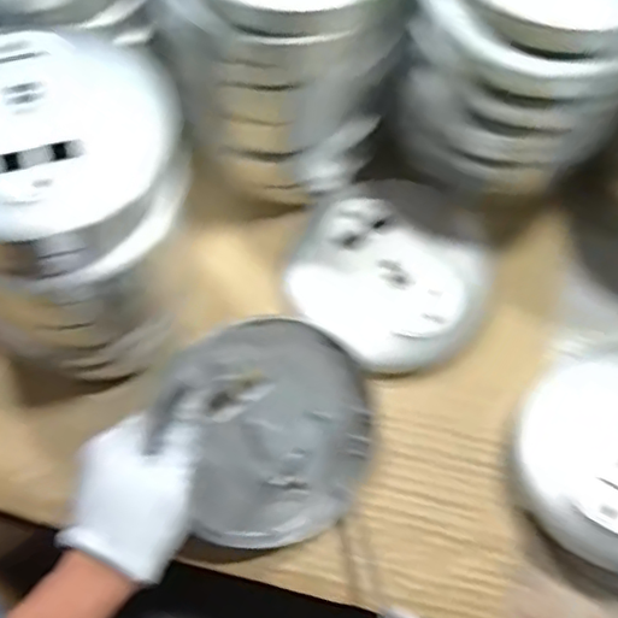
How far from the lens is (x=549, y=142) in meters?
0.434

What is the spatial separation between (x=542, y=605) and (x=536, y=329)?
0.177 meters

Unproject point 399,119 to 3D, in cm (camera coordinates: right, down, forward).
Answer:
(5.5, -11.5, 46.9)

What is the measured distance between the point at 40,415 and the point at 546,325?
34.2 cm

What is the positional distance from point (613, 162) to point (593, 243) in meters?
0.054

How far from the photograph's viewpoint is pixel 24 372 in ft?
1.501

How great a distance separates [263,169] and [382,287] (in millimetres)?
112

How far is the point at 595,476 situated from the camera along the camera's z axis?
407mm

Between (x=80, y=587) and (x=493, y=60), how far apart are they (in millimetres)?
356

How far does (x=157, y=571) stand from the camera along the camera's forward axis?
0.360 metres

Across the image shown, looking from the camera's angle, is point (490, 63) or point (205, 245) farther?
point (205, 245)

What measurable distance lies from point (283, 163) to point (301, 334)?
12.9 cm

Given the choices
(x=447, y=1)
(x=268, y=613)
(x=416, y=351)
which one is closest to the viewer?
(x=447, y=1)

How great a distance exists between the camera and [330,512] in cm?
42.8

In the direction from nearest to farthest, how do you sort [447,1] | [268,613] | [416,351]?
[447,1] < [416,351] < [268,613]

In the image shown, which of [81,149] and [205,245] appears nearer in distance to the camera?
[81,149]

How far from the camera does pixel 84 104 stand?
36.1cm

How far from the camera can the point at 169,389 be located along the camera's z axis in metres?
0.389

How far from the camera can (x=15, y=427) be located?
0.451 m

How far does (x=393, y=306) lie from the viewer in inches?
18.20

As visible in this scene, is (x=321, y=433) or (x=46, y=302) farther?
(x=321, y=433)

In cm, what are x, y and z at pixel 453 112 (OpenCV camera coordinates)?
(8.4, -11.2, 44.2)

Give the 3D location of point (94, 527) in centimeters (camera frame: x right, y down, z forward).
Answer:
(-11.5, 11.7, 35.9)
